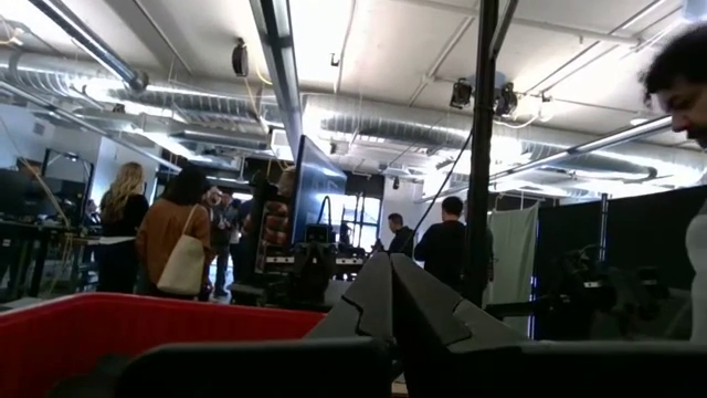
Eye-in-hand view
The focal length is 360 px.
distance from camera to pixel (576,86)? Approx. 339.7 cm.
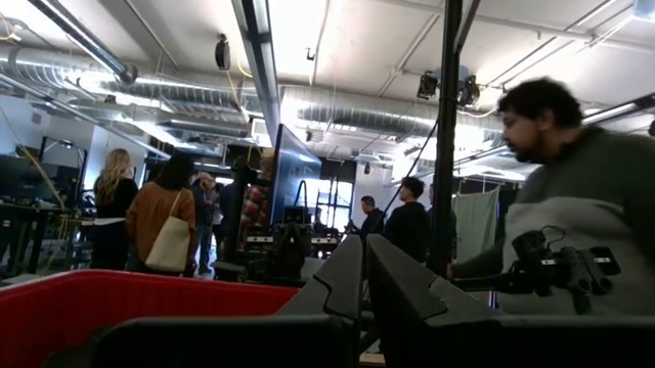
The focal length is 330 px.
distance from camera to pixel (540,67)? Approx. 323.2 cm.
